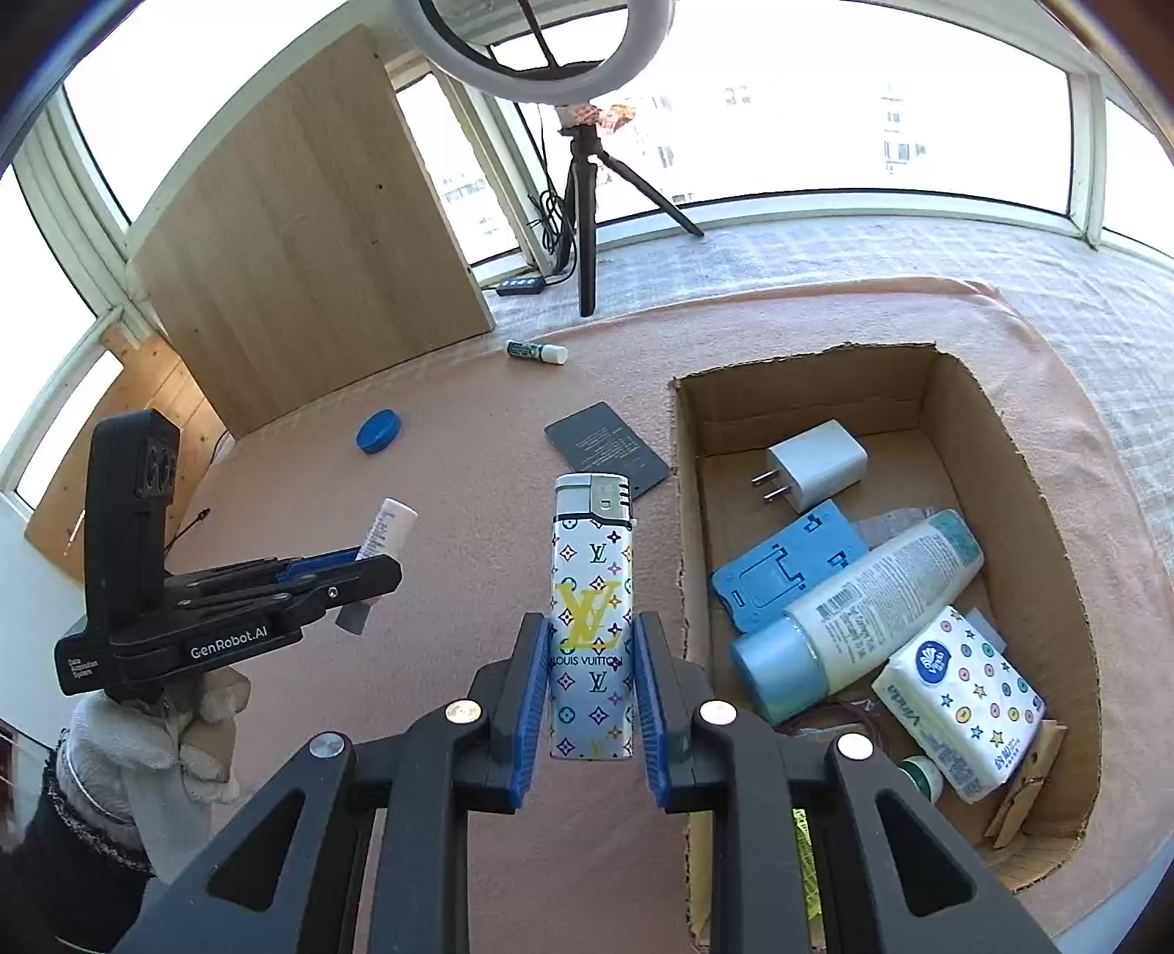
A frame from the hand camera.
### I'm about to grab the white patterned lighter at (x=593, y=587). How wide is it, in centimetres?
2.1cm

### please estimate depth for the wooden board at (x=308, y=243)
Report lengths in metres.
0.384m

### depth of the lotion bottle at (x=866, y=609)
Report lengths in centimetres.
16.3cm

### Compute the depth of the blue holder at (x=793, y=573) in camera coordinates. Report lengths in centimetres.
20.3cm

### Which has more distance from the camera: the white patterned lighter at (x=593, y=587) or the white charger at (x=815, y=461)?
The white charger

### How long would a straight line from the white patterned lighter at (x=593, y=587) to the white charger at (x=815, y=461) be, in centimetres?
15.6cm

